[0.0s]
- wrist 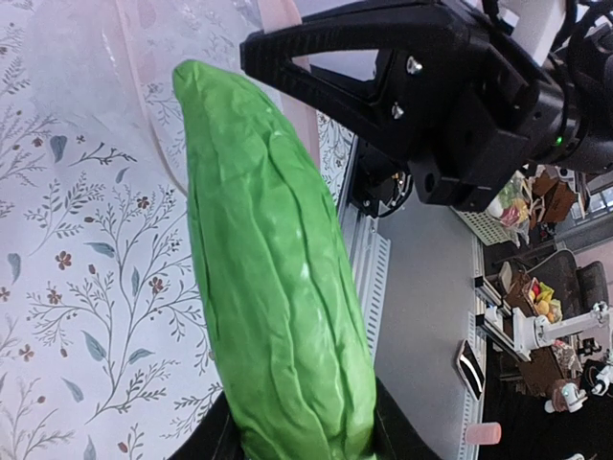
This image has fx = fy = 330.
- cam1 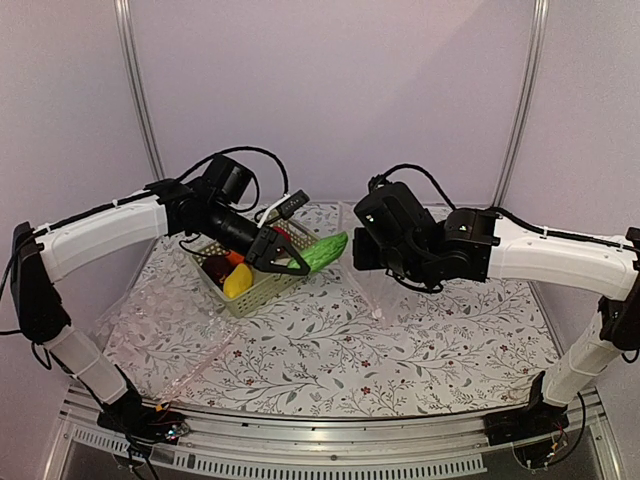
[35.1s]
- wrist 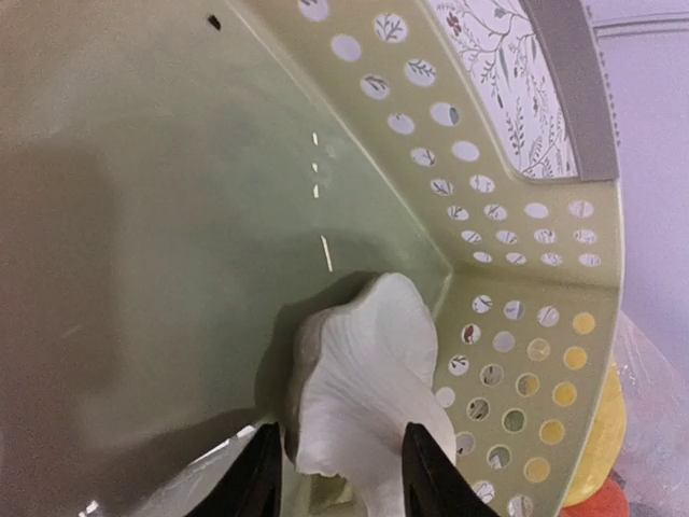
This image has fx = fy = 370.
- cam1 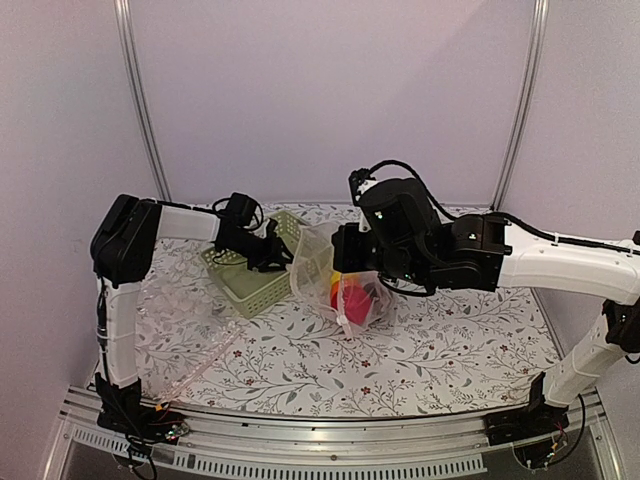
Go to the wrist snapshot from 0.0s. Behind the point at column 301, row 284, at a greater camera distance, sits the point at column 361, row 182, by fifty centimetres.
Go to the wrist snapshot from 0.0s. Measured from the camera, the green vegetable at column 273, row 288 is six centimetres away.
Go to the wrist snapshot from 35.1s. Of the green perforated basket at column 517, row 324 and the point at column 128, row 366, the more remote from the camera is the green perforated basket at column 517, row 324.
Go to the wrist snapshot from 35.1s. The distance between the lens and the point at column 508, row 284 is fifteen centimetres.
